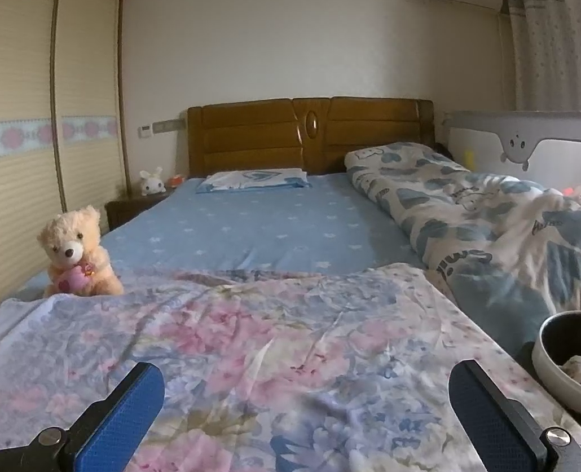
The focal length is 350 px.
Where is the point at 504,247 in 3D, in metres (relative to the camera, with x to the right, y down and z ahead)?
(0.403, 0.016, 0.570)

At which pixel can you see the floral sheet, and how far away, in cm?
[296, 378], 34.3 cm

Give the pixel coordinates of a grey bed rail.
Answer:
(573, 134)

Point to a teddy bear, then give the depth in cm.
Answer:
[76,254], 58.2 cm

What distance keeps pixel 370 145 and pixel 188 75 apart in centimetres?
145.3

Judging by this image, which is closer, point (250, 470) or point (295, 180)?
point (250, 470)

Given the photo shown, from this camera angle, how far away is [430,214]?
0.94 metres

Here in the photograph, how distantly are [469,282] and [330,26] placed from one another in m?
2.38

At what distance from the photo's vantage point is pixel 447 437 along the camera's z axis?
235mm

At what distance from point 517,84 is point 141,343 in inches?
111.42

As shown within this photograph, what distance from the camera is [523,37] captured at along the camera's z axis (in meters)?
1.89

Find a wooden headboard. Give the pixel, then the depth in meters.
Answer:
(309, 133), 2.388 meters

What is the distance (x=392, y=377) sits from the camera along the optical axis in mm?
325

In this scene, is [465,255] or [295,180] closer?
[465,255]

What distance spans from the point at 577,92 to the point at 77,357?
2548 mm

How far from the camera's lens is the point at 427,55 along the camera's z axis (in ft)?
7.36

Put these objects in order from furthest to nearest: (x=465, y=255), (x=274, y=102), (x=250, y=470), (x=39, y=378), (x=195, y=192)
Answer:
(x=274, y=102) > (x=195, y=192) > (x=465, y=255) > (x=39, y=378) > (x=250, y=470)

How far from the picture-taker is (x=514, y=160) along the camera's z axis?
1.38 m

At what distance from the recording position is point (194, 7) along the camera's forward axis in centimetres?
222.1

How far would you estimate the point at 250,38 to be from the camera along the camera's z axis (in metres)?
2.29

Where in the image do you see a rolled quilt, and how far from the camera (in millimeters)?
(516,226), 661 millimeters

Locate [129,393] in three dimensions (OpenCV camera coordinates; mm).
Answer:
(-46, 43, 84)
